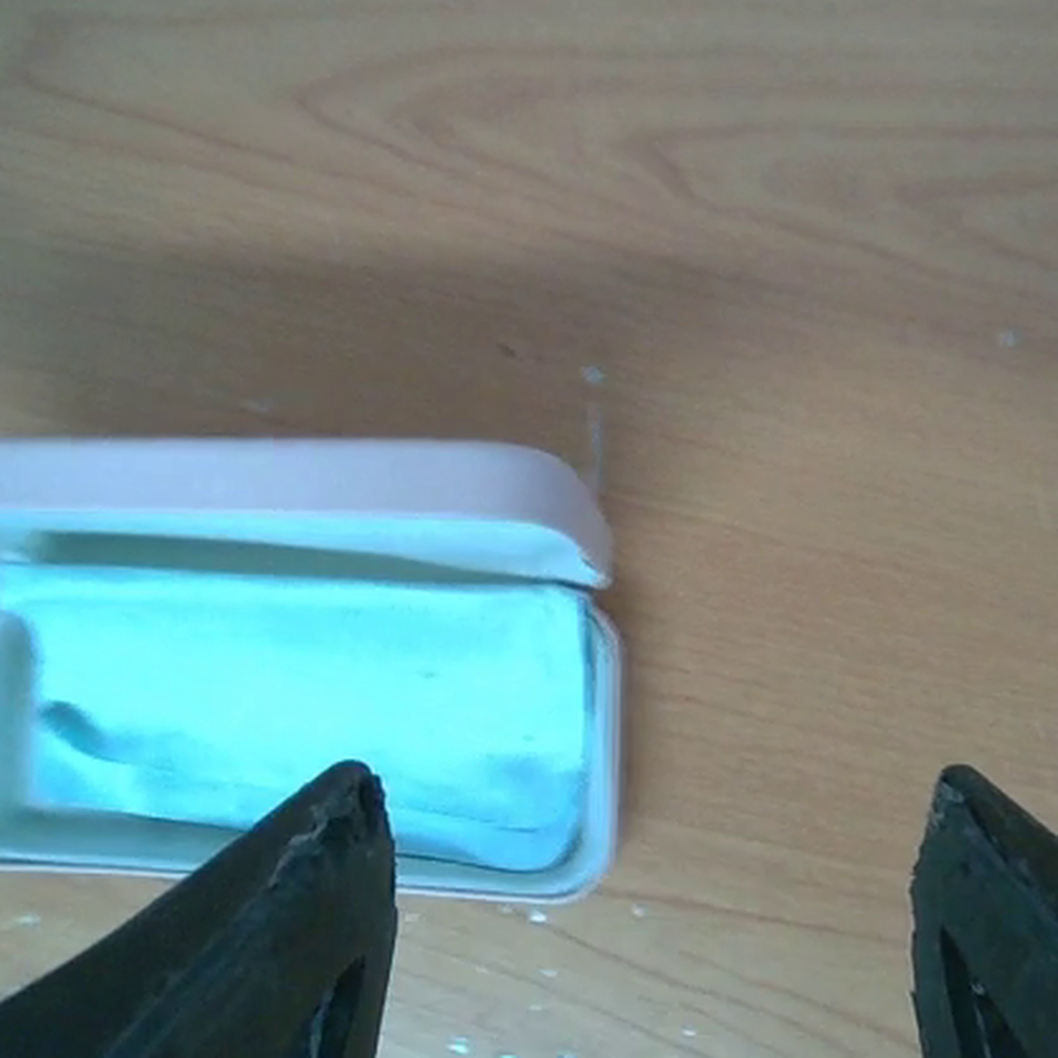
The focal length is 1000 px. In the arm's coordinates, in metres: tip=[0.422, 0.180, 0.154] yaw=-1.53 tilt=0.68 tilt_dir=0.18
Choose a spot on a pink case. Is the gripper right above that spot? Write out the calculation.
Pink case: at (444, 512)
Going straight down, the gripper lands at: (724, 709)
Offset right in the picture: about -0.042 m
Offset up in the picture: about 0.038 m
Picture right, in the arm's axes = (cos(yaw), sin(yaw)) = (cos(-1.53), sin(-1.53)) = (0.041, -0.999)
Picture up, in the arm's axes = (-sin(yaw), cos(yaw)) = (0.999, 0.041)
Move = offset right * picture right + offset up * picture up = -0.042 * (0.041, -0.999) + 0.038 * (0.999, 0.041) = (0.036, 0.044) m
Goal = tip + move = (0.422, 0.180) + (0.036, 0.044) = (0.458, 0.224) m
Length of the move = sqrt(0.036^2 + 0.044^2) = 0.057 m
Lined up (within 0.02 m)? 0.057 >= 0.02, so no
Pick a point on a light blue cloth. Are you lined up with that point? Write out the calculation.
Light blue cloth: at (196, 694)
Going straight down, the gripper lands at: (724, 709)
Offset right in the picture: about -0.130 m
Offset up in the picture: about 0.003 m
Picture right, in the arm's axes = (cos(yaw), sin(yaw)) = (cos(-1.53), sin(-1.53)) = (0.041, -0.999)
Picture up, in the arm's axes = (-sin(yaw), cos(yaw)) = (0.999, 0.041)
Move = offset right * picture right + offset up * picture up = -0.130 * (0.041, -0.999) + 0.003 * (0.999, 0.041) = (-0.002, 0.130) m
Goal = tip + move = (0.422, 0.180) + (-0.002, 0.130) = (0.420, 0.310) m
Length of the move = sqrt((-0.002)^2 + 0.130^2) = 0.130 m
Lined up (within 0.02 m)? 0.130 >= 0.02, so no
